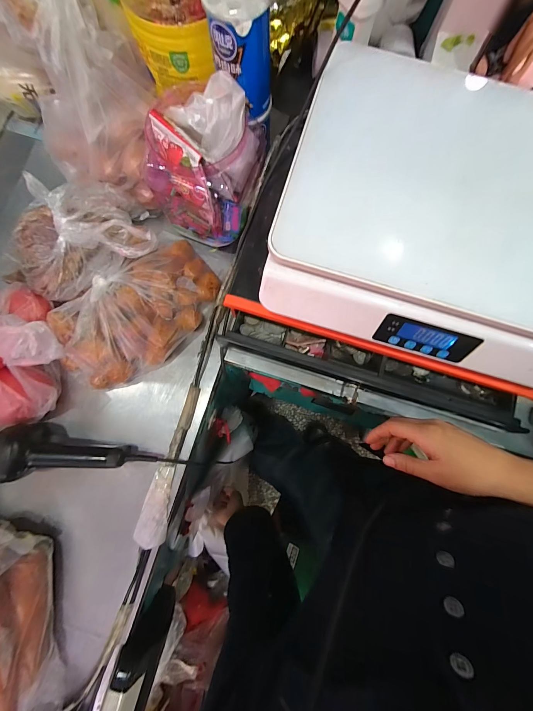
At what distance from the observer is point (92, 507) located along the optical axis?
0.481 m

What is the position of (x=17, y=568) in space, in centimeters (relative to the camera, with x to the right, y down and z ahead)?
(-30.4, 26.0, 35.7)

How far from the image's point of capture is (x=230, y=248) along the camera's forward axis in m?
0.481

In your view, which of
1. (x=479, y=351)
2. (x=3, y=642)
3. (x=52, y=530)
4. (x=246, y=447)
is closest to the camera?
(x=479, y=351)

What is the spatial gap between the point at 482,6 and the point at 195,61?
1.047 ft

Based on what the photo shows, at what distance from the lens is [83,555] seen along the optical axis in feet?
1.546

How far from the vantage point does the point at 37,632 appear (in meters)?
0.363

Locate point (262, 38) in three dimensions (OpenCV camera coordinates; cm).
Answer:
(-0.4, -34.2, 31.5)

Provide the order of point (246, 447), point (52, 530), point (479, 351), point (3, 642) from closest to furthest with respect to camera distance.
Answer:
point (479, 351), point (3, 642), point (52, 530), point (246, 447)

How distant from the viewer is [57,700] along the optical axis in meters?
0.381

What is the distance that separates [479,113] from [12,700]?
842 millimetres

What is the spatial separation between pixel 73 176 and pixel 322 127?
38.2cm

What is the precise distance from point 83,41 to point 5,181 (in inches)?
11.55

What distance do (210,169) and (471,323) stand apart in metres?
0.326

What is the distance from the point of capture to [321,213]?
347 mm

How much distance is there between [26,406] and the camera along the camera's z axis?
1.265 ft

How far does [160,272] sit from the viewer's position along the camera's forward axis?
1.323 feet

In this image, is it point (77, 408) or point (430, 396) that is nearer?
point (430, 396)

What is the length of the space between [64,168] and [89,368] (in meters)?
0.308

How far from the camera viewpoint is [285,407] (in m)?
1.278

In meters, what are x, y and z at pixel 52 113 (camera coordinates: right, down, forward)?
(-0.275, -0.311, 0.375)

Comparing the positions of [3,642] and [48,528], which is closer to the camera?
[3,642]

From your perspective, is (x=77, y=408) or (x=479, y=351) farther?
(x=77, y=408)
